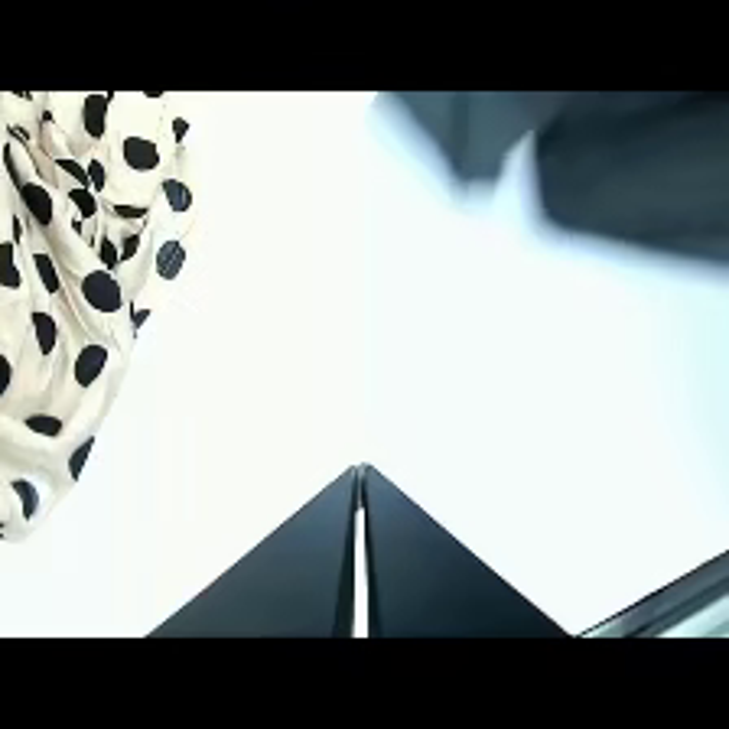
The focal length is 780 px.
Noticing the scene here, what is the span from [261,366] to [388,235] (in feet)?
0.482

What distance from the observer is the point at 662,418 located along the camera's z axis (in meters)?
0.609

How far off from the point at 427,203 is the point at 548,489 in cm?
24.2

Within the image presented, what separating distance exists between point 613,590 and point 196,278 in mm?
378

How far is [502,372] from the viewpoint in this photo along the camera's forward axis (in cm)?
59.5

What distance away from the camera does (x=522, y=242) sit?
24.83 inches

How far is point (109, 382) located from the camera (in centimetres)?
50.0

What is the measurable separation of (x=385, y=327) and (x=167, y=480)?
0.194 m

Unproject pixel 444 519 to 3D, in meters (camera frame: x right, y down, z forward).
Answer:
(0.074, 0.101, 0.557)

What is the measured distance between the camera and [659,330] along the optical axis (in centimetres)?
63.0

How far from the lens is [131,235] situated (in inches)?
21.38

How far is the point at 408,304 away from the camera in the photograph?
23.52 inches

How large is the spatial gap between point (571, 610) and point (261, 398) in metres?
0.266

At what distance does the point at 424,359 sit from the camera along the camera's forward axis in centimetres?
58.7

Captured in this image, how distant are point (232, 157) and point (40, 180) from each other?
0.157 m

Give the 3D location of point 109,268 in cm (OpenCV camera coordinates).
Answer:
(-15.5, -7.3, 52.6)

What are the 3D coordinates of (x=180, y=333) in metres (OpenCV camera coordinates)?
(-0.114, -0.031, 0.559)

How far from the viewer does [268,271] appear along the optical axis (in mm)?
584
